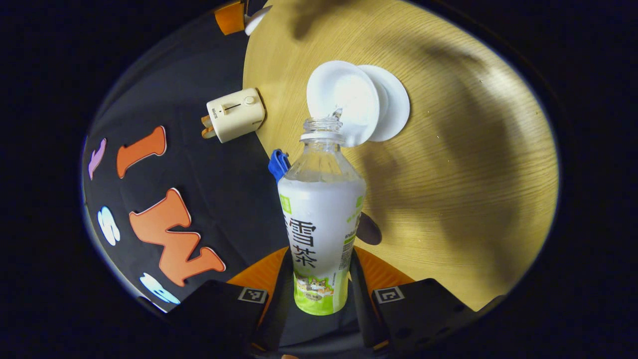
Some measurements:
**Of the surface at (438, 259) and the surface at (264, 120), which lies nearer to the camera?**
the surface at (438, 259)

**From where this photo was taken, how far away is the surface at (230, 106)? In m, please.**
~0.325 m

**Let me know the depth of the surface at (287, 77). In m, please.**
~0.235 m

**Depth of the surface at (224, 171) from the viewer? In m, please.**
~0.489 m

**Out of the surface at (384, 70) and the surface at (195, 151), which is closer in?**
the surface at (384, 70)

